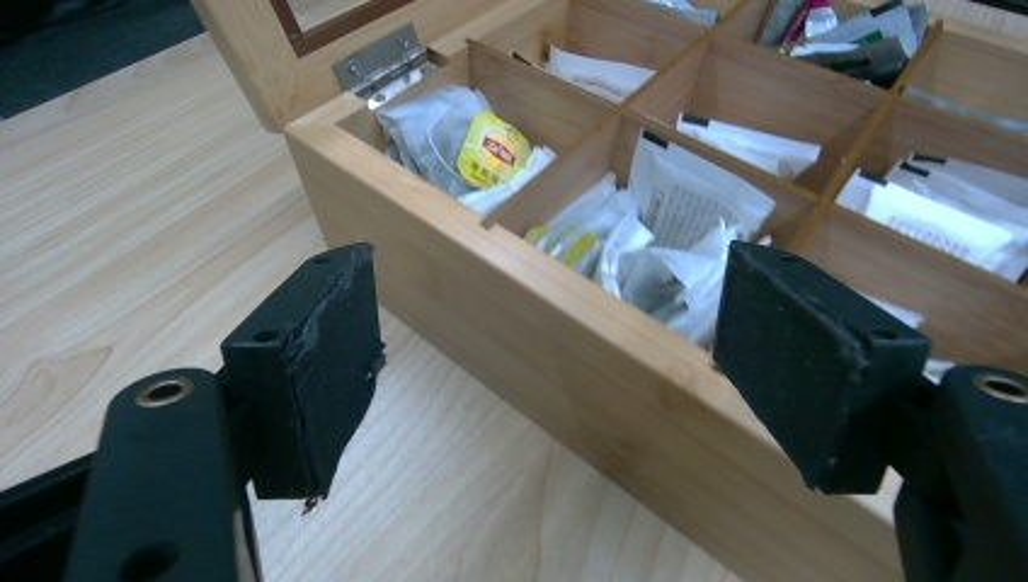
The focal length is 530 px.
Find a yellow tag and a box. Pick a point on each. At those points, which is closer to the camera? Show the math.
Yellow tag: at (493, 151), depth ≈ 19.5 cm
Box: at (614, 384), depth ≈ 13.6 cm
Compare the depths: 13.6 < 19.5
Closer to the camera: box
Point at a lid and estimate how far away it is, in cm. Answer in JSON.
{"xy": [284, 52], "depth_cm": 16.6}
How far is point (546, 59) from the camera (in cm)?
24.6
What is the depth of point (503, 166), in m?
0.197
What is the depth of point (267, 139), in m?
0.281
